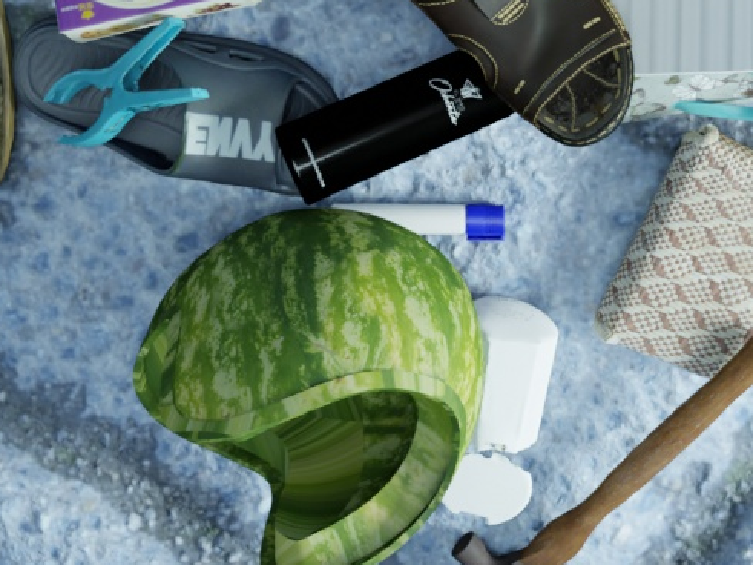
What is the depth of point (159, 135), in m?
1.008
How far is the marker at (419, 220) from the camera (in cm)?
108.6
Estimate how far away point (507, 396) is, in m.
1.037
